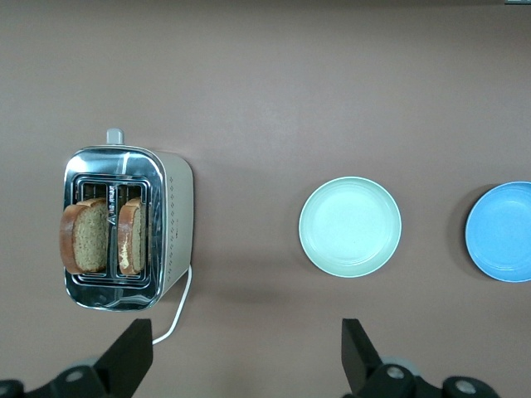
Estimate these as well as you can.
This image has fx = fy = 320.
In this image, the depth of the mint-green plate near (x=349, y=223) is roughly 64 cm.
End to end, the slice near (x=84, y=231) spans about 10 cm.
Of the blue plate near (x=499, y=224) and the slice near (x=84, y=231), nearest the camera position is the slice.
Measured across, the mint-green plate near (x=349, y=223) comes to 20 cm.
